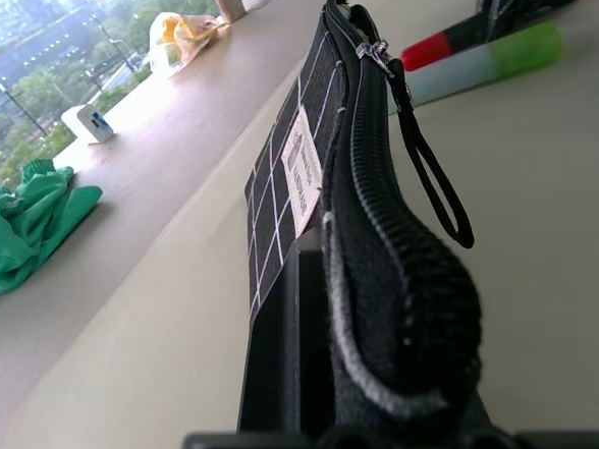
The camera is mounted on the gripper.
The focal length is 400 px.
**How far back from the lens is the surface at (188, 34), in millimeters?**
518 millimeters.

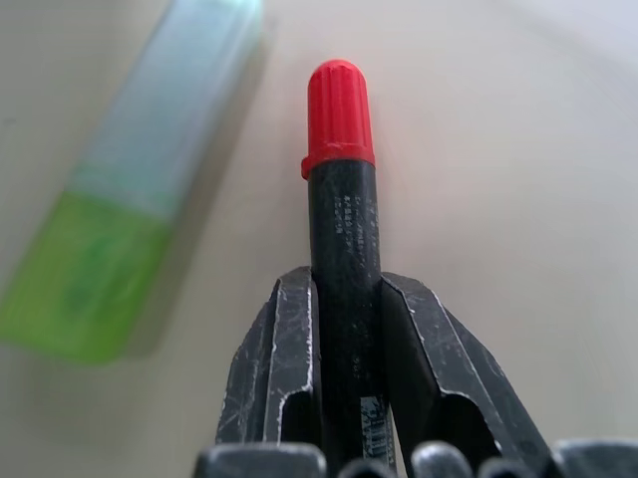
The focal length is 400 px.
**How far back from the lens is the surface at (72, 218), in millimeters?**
85 millimeters.

